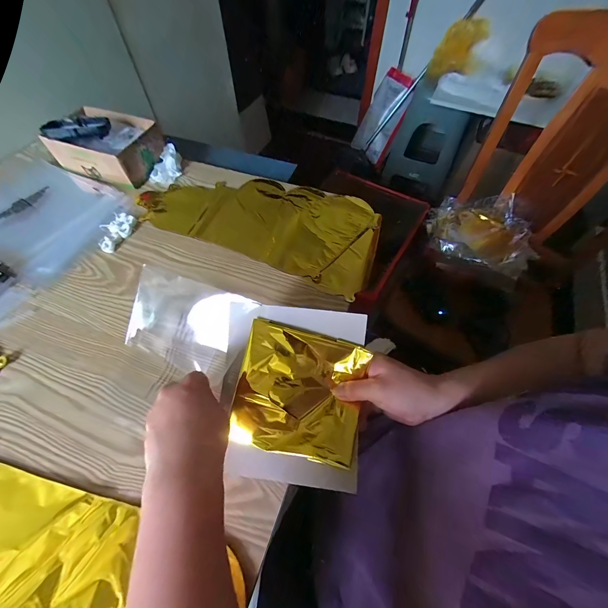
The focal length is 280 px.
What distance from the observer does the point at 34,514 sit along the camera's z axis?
0.278 m

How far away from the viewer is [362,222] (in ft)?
1.642

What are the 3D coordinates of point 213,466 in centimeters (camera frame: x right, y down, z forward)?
(-7.1, 12.7, 21.7)

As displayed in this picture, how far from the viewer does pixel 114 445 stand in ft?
1.036

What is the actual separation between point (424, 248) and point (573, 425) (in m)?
0.660

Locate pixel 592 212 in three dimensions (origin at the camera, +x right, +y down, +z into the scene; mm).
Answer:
(747, -238, 714)

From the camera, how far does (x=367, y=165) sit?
71.00 inches

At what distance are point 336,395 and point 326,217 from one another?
1.070 feet

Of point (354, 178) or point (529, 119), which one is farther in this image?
point (529, 119)

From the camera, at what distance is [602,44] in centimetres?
64.7

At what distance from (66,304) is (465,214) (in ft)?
3.233

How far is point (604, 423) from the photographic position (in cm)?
17.1

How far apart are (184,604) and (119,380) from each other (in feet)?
0.892

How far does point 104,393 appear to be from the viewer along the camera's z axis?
34.6 cm

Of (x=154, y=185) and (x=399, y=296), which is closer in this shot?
(x=154, y=185)

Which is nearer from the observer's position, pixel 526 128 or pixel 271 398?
pixel 271 398

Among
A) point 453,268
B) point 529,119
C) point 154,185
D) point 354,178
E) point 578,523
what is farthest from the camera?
point 529,119

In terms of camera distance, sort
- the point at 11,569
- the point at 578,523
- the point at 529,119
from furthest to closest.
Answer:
the point at 529,119
the point at 11,569
the point at 578,523

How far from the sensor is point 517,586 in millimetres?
153

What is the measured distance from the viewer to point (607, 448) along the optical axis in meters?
0.164

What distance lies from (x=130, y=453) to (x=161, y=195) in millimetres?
456

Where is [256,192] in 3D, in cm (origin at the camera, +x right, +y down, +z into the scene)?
(-9.5, -22.0, 54.4)

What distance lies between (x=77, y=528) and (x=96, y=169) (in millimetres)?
587
